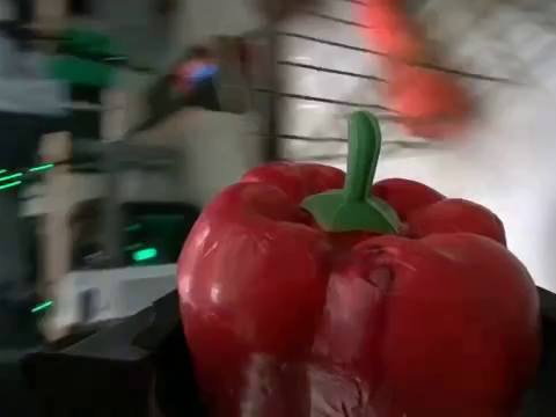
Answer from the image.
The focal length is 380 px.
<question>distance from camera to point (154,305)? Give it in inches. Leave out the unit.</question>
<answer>3.1</answer>
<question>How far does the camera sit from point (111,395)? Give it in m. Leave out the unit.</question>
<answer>0.051</answer>
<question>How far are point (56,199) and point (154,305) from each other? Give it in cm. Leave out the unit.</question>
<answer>251.8</answer>
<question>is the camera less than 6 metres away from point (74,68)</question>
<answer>Yes.</answer>
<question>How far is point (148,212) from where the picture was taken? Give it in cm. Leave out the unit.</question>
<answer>243.9</answer>
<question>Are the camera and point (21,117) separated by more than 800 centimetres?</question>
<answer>No.</answer>
